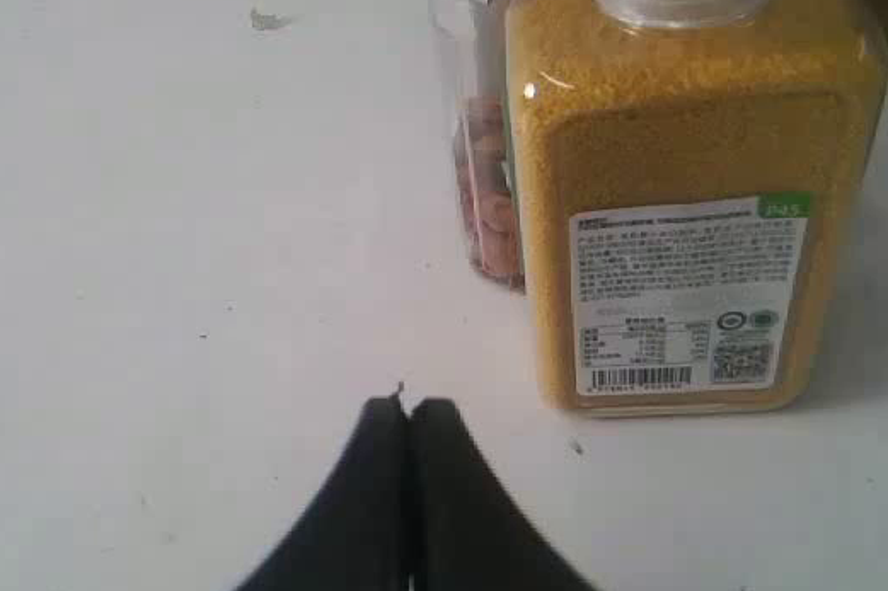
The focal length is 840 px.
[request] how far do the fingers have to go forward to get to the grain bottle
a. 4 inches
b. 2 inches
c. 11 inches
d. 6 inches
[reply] a
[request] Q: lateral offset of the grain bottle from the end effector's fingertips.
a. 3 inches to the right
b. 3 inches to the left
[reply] a
